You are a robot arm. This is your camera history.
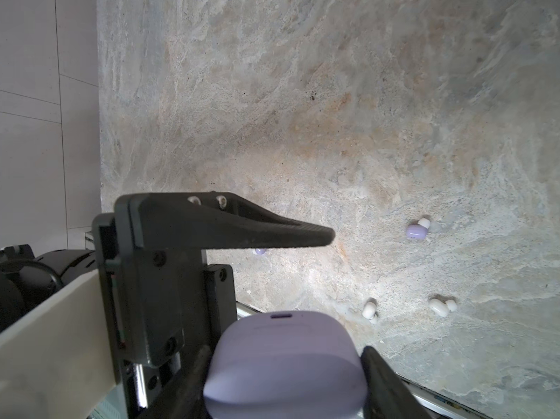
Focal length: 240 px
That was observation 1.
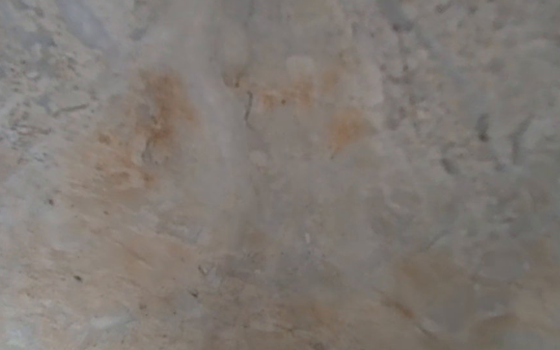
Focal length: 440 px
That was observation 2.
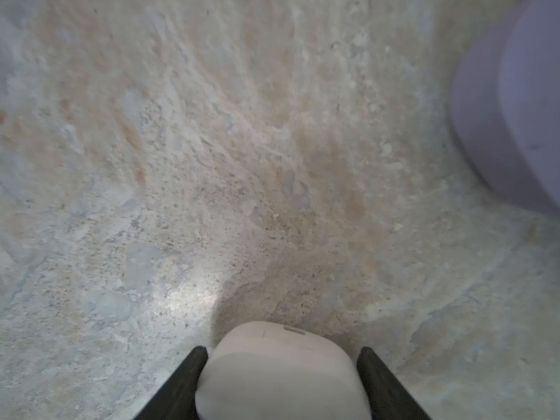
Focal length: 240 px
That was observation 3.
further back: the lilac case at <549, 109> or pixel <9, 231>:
Pixel <9, 231>.
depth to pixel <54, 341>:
10.3 cm.
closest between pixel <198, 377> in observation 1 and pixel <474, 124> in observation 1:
Pixel <198, 377> in observation 1.
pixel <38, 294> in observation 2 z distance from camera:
10.3 cm.
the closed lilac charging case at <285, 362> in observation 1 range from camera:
7.6 cm.
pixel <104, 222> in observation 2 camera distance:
9.3 cm.
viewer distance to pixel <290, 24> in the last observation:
8.1 cm.
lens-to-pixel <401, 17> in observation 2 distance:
7.0 cm.
